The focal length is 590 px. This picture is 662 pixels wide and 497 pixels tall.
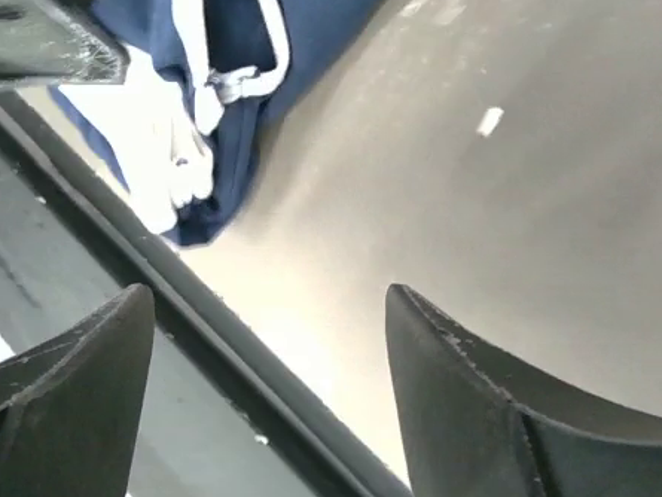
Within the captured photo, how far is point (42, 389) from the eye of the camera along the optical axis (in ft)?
0.262

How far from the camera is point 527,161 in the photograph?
0.150 m

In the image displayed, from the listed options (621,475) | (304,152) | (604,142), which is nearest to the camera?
(621,475)

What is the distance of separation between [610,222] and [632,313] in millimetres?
24

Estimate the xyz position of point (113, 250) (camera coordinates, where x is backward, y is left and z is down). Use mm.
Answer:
(-267, 102, 1)

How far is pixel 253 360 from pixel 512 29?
0.547 ft

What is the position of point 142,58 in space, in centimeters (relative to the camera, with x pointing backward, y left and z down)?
(-18.1, 6.1, -6.1)

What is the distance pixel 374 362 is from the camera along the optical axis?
20.0 centimetres

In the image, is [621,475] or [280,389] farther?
[280,389]

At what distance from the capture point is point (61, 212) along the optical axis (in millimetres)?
269

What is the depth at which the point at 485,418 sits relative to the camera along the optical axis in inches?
3.33

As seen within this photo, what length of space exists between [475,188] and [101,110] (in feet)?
0.419

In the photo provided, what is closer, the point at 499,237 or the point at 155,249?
the point at 499,237

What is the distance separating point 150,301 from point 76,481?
57mm

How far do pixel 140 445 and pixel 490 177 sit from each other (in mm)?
223

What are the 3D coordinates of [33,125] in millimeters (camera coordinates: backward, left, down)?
(-275, 148, -61)

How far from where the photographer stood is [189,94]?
0.169 meters

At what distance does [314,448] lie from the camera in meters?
0.242

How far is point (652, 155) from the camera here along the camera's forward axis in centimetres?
13.6

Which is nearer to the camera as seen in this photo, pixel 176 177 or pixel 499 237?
pixel 499 237

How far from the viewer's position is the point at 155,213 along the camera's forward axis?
0.627 ft

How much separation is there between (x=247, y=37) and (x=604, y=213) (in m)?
0.104

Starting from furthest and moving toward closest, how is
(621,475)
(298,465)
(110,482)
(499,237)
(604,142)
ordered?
(298,465), (499,237), (604,142), (110,482), (621,475)
